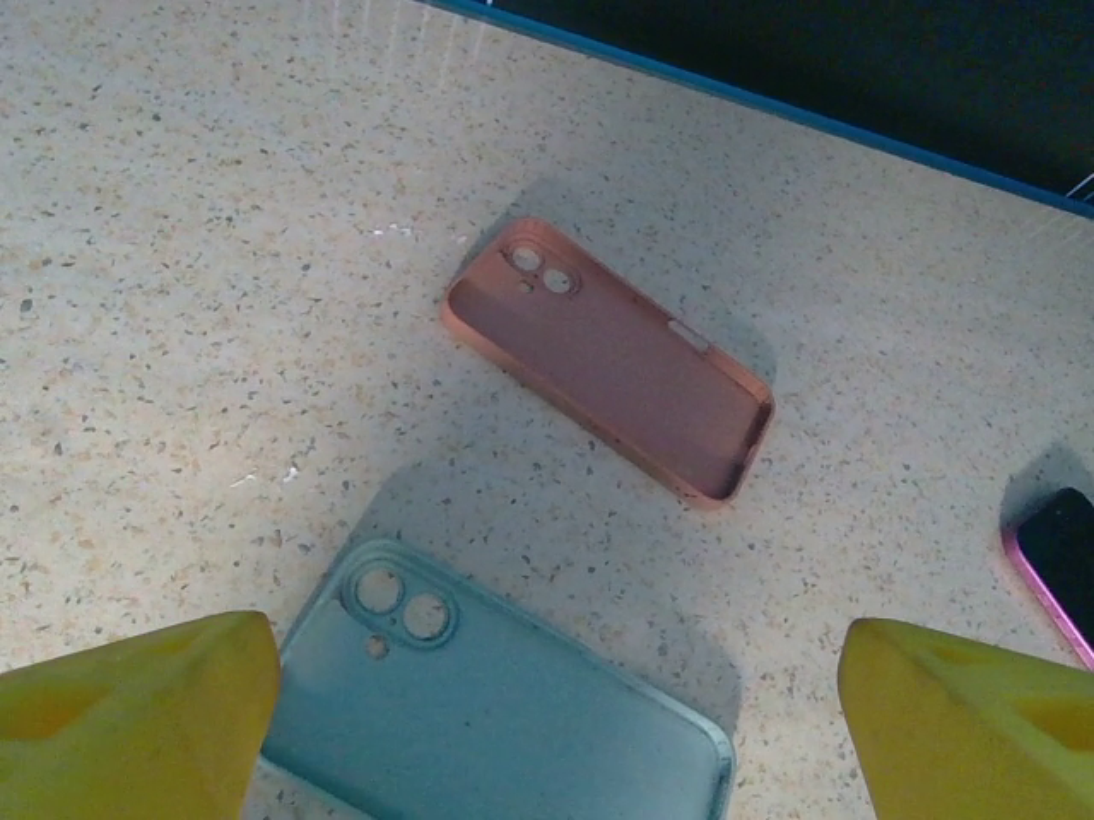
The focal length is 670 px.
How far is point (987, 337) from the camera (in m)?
0.406
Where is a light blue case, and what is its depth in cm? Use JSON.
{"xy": [496, 720], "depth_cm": 21.6}
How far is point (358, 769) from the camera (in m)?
0.197
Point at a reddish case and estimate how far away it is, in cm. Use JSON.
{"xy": [605, 359], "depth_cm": 29.7}
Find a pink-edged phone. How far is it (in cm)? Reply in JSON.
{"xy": [1060, 573], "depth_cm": 31.6}
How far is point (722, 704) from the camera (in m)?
0.243
